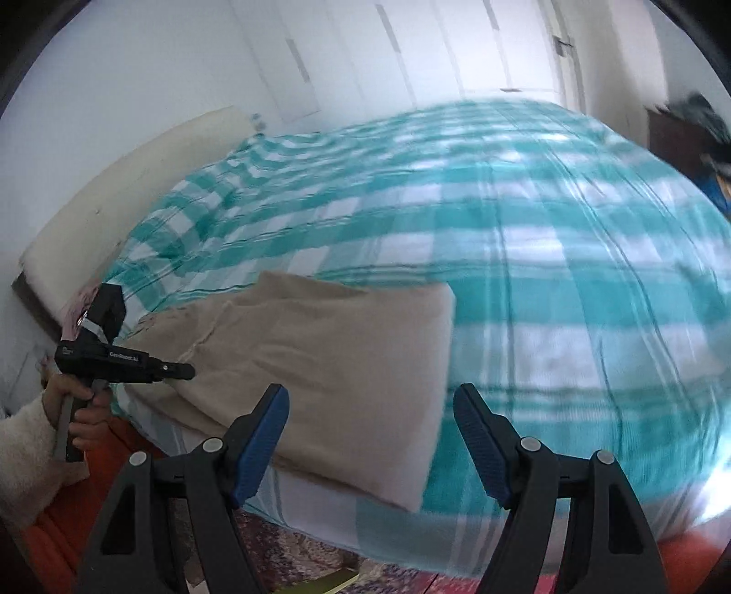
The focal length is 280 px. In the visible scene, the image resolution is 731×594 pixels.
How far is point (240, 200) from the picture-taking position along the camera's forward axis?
927mm

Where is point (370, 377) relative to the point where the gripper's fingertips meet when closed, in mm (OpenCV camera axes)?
(0, 12, 87)

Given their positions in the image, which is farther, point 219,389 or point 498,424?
point 219,389

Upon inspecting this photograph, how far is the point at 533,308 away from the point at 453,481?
0.563ft

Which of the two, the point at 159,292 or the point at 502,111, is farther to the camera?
the point at 502,111

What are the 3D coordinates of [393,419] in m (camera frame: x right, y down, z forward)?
(0.016, 0.071, 0.181)

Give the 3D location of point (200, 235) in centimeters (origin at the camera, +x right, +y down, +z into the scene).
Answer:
(-56.3, -26.4, 80.0)

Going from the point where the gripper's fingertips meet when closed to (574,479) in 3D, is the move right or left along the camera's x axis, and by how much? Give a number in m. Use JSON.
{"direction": "right", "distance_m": 0.057}

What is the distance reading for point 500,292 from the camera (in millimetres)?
265

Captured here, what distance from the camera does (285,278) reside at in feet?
1.325

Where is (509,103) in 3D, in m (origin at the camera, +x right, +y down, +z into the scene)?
(0.688, -1.036, 0.978)

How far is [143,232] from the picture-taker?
0.643 metres

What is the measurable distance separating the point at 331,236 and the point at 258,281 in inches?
5.67

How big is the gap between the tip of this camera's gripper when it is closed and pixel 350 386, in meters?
0.089

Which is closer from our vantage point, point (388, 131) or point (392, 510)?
point (392, 510)

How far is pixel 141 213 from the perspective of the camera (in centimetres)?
87.5

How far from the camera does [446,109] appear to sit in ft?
3.653

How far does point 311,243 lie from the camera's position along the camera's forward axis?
0.477 meters

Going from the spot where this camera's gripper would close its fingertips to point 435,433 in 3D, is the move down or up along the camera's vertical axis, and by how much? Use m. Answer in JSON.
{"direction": "down", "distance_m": 0.038}

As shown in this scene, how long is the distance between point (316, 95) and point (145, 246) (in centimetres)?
198.6

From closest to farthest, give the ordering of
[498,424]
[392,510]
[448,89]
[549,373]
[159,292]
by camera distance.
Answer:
[498,424]
[392,510]
[549,373]
[159,292]
[448,89]

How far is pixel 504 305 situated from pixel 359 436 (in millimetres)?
179

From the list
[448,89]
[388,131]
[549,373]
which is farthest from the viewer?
[448,89]

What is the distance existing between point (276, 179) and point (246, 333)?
0.852 metres

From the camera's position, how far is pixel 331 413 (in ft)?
0.656

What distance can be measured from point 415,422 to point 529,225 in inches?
12.00

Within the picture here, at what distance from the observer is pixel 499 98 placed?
3.717 feet
